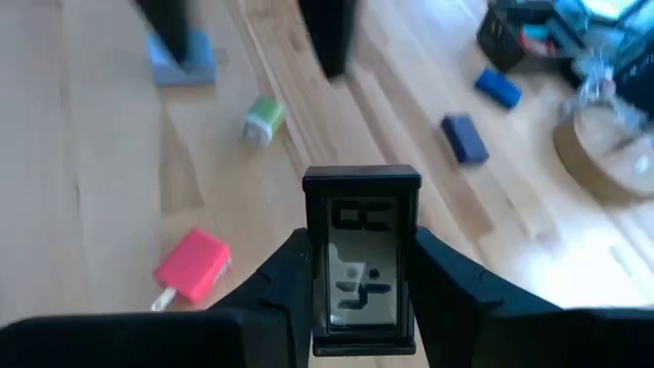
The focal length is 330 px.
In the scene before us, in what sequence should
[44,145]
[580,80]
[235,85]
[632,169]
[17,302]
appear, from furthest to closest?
1. [580,80]
2. [632,169]
3. [235,85]
4. [44,145]
5. [17,302]

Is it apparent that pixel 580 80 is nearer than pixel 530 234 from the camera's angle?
No

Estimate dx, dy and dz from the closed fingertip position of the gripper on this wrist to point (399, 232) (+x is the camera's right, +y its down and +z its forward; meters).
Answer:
(0.009, -0.004, -0.009)

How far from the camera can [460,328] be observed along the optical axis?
0.067 metres

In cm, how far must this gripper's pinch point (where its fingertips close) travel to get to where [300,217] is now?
18.0

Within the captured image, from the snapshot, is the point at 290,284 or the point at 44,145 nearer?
the point at 290,284

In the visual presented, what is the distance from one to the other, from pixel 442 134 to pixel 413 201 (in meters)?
0.321

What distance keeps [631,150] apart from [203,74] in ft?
1.734

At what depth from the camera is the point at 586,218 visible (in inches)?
15.58

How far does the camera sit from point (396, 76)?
419mm

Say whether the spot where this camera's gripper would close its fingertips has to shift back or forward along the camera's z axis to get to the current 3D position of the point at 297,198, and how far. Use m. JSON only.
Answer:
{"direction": "forward", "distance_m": 0.184}

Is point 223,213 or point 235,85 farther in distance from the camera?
point 235,85

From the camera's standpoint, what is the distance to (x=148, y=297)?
22.2 centimetres

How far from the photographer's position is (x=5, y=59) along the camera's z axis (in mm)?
271

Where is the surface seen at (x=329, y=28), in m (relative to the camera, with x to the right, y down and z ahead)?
(-0.001, -0.072, 0.151)

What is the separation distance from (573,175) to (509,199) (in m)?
0.125

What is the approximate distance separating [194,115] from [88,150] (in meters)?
0.087

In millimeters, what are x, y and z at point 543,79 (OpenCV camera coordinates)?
(338, -170, 527)

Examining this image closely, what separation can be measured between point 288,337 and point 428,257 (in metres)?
0.040

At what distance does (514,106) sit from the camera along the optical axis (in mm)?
465

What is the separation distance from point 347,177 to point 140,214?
0.213 meters

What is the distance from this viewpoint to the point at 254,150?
0.304 m

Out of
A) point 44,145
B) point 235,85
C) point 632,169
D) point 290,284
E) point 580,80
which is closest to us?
point 290,284

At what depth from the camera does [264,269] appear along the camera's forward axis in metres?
0.076

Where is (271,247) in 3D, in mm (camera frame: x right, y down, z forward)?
(-49, 50, 265)

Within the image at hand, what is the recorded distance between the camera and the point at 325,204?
0.324 feet

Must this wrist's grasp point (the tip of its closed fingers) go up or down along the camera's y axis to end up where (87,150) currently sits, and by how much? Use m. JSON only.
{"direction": "up", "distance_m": 0.045}
